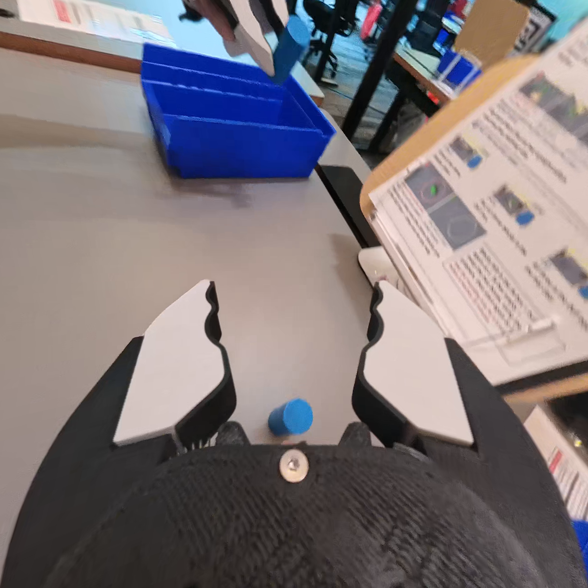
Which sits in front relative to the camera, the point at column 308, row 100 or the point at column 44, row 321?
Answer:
The point at column 44, row 321.
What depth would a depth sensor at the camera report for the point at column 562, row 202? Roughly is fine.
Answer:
0.24 metres.
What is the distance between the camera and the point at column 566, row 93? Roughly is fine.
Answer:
0.25 metres.
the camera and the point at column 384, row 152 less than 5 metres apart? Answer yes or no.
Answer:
Yes.
